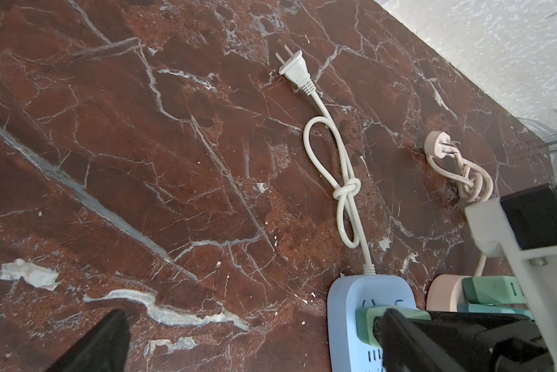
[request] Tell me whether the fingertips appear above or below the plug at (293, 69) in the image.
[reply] below
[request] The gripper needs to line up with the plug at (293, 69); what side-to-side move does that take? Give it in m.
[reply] 0.047 m right
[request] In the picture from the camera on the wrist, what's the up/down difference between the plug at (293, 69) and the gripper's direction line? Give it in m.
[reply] 0.045 m up
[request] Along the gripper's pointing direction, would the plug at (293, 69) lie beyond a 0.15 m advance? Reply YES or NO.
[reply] YES
